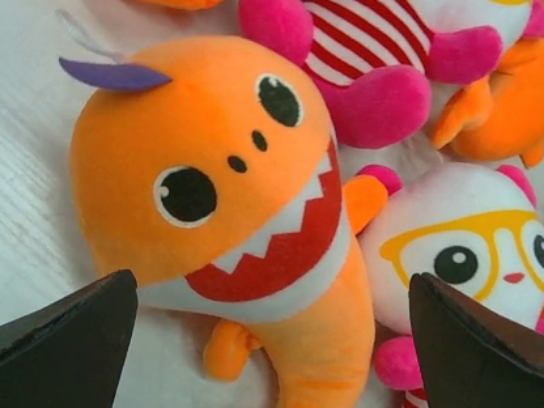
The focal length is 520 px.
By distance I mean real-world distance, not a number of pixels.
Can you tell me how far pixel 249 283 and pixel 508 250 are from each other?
142 mm

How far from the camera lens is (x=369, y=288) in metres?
0.27

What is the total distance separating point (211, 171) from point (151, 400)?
131 millimetres

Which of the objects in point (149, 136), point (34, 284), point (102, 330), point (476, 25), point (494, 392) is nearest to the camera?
point (494, 392)

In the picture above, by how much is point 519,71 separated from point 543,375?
1.053 ft

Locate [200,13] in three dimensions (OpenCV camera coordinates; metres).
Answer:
(-0.040, -0.108, 0.298)

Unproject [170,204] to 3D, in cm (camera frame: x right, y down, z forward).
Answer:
(-3.7, 0.0, 19.3)

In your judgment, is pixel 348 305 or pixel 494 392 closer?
pixel 494 392

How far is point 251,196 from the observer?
7.69 inches

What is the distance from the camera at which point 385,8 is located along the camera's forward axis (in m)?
0.27

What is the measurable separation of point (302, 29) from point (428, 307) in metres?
0.18

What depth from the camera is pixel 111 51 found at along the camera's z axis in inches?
10.71

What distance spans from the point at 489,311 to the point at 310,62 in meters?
0.20

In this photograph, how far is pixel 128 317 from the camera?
14.3 cm

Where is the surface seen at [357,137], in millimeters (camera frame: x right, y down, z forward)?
(45, -35, 272)

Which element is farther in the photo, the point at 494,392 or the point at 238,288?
the point at 238,288

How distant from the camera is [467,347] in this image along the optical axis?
9.7 centimetres

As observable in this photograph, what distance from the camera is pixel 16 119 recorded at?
0.809 feet

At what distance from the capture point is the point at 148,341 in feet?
0.84

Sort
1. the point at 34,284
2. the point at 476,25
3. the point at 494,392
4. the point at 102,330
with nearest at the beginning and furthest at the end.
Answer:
1. the point at 494,392
2. the point at 102,330
3. the point at 34,284
4. the point at 476,25

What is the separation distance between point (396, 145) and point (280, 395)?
0.598 ft

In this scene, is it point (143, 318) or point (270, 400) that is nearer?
point (143, 318)

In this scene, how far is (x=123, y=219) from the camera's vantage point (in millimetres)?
197
